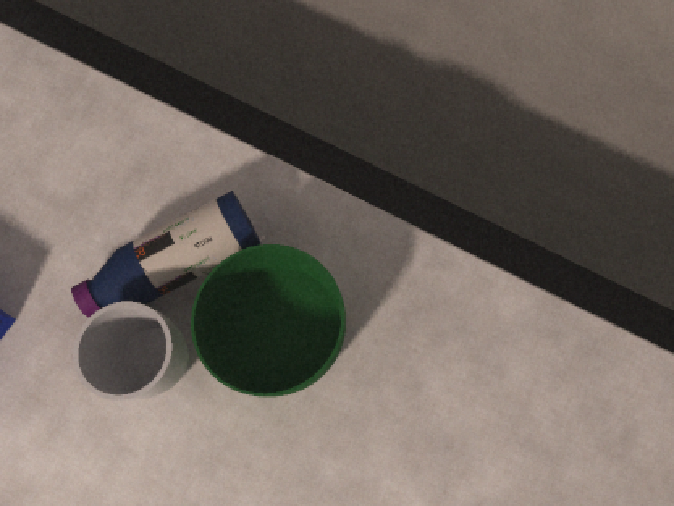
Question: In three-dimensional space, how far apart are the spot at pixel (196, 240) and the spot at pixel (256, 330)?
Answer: 9.2 centimetres.

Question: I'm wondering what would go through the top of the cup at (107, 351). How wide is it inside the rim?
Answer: 6.6 centimetres.

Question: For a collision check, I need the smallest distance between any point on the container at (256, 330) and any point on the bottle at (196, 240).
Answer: 1.2 centimetres.

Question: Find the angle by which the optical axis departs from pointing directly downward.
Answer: 15 degrees.

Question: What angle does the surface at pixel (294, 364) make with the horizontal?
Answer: 0 degrees.

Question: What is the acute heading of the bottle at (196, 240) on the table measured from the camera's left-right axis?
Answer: 28 degrees.

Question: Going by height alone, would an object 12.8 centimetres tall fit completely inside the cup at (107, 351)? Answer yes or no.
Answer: No.

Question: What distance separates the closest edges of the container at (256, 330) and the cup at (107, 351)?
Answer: 1.4 centimetres.

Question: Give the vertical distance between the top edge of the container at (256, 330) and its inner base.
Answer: 5.9 centimetres.

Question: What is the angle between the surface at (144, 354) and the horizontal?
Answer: 0 degrees.

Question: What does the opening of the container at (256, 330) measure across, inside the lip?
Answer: 11.3 centimetres.

